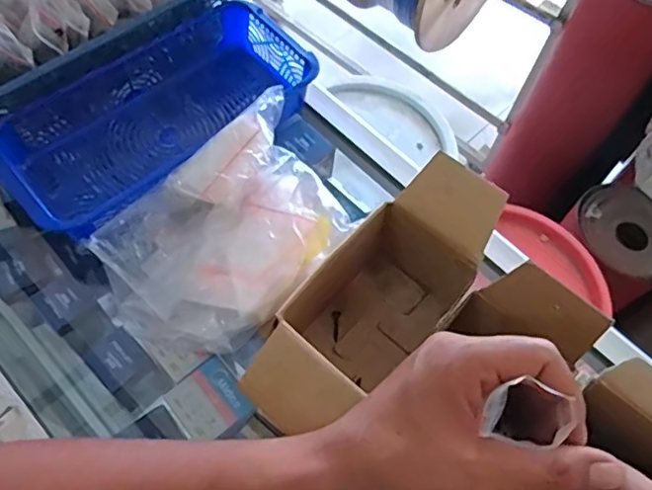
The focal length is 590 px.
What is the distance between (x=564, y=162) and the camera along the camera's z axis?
1.436 m

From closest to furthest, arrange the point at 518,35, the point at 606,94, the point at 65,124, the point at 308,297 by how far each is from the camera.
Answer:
1. the point at 308,297
2. the point at 65,124
3. the point at 606,94
4. the point at 518,35

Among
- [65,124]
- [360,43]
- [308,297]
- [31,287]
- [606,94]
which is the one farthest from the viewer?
[360,43]

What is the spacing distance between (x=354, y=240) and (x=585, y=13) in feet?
3.382

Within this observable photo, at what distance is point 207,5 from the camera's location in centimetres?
54.7

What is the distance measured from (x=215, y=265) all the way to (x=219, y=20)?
0.257m

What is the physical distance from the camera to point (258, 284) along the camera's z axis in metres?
0.443

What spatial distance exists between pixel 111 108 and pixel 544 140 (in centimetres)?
115.0

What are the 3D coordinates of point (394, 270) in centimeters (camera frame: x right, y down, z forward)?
(5.6, 2.1, 48.2)

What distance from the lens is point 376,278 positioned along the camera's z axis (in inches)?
18.95

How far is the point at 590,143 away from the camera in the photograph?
4.512 feet

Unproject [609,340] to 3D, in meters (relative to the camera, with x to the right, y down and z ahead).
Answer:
(0.176, 0.059, 0.367)

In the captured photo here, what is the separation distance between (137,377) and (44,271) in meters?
0.165

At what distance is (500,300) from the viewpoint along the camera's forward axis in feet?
1.258

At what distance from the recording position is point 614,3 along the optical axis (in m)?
1.144

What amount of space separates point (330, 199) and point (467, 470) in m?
0.243

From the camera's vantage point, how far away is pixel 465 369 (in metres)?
0.284

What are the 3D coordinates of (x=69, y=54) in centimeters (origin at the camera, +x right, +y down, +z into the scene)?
(-20.5, -15.2, 47.3)

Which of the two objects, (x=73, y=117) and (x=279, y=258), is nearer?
(x=279, y=258)

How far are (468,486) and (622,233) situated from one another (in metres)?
1.064

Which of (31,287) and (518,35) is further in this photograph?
(518,35)

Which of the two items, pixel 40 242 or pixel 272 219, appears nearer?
pixel 272 219

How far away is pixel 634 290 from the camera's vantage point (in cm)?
116.9
